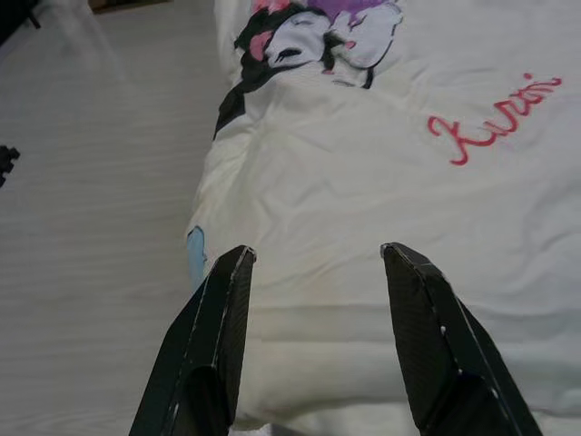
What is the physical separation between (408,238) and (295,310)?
82 mm

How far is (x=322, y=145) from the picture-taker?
27.4cm

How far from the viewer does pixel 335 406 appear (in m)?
0.21

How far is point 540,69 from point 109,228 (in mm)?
851

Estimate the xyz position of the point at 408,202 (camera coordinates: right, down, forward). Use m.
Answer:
(0.073, -0.012, 0.238)

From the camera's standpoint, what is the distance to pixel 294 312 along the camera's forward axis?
8.48 inches

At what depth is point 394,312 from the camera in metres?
0.10

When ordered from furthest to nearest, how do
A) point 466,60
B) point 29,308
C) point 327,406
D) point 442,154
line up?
point 29,308 > point 466,60 > point 442,154 > point 327,406

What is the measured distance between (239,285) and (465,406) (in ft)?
0.17

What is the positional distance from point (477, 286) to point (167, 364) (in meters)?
0.19

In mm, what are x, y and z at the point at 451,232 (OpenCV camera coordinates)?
(96, 7, 228)

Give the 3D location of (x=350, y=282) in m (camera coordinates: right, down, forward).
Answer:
(0.033, 0.036, 0.219)

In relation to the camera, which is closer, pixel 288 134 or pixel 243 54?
pixel 288 134

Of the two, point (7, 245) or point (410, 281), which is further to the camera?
point (7, 245)

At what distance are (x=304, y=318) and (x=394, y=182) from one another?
0.11 m

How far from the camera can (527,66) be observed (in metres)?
0.30

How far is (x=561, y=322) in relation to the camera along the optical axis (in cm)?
19.6

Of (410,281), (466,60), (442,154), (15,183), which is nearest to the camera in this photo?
(410,281)

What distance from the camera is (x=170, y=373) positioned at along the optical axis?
0.07m

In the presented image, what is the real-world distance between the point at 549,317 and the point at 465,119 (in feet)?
0.48

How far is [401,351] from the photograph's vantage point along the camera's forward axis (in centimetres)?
9.4

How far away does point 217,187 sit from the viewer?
0.34m
